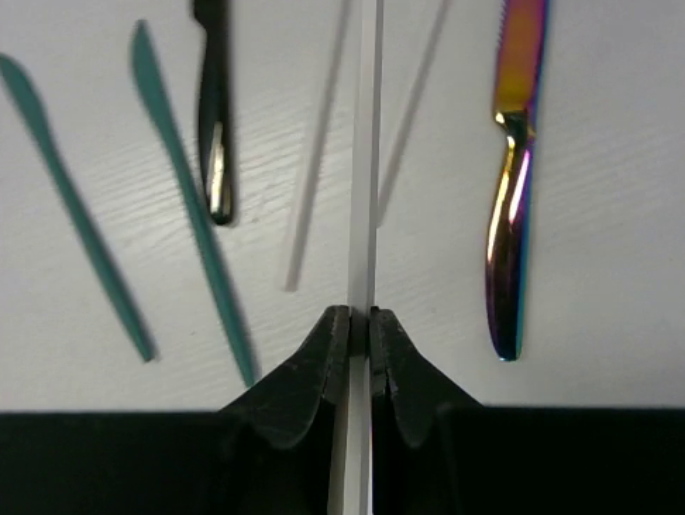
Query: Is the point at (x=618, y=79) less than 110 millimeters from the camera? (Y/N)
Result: N
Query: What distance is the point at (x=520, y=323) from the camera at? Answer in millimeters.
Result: 231 millimeters
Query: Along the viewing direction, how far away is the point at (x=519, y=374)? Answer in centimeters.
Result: 23.4 centimeters
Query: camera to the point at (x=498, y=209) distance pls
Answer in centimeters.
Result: 23.3 centimeters
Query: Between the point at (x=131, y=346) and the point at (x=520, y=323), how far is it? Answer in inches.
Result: 7.3 inches
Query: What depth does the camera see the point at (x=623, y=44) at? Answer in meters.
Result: 0.222 meters
